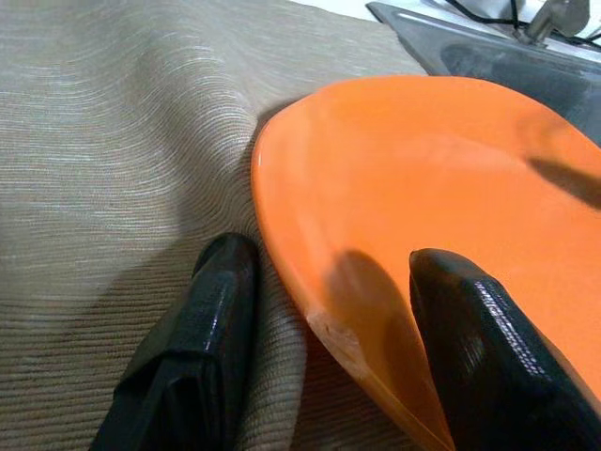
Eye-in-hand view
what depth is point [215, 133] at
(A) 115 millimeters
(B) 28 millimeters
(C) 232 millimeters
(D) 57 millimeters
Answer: (A)
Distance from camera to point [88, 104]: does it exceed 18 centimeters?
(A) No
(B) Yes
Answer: (A)
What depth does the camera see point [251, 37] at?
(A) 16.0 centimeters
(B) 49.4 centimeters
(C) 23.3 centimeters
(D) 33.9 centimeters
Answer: (C)
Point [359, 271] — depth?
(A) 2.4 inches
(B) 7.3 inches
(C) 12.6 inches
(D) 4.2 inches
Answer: (D)
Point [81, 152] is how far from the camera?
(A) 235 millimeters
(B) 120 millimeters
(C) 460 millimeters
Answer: (B)
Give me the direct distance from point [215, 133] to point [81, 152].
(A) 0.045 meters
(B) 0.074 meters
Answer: (A)
